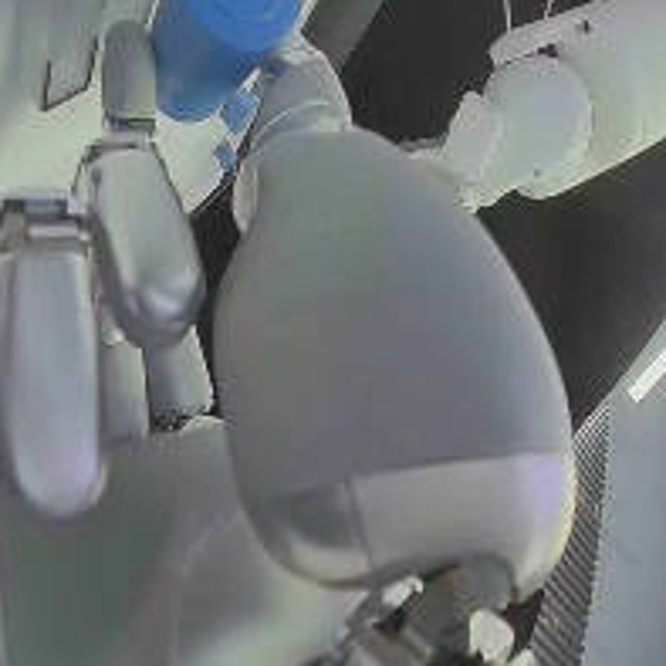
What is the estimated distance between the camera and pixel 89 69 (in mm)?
110

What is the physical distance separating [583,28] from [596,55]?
2.2 cm

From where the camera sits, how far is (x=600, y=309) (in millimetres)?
1059

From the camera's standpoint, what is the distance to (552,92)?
30.6 centimetres

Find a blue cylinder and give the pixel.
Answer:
(224, 8)

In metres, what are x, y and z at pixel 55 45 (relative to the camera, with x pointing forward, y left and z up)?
(0.090, 0.070, 0.056)

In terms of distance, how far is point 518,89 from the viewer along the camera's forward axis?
0.311m

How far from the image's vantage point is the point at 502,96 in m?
0.317

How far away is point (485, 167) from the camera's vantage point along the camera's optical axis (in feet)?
1.090

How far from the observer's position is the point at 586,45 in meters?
0.312

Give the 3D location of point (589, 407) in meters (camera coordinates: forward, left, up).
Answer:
(1.199, -0.698, -0.196)

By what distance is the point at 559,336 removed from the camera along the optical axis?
1110 millimetres
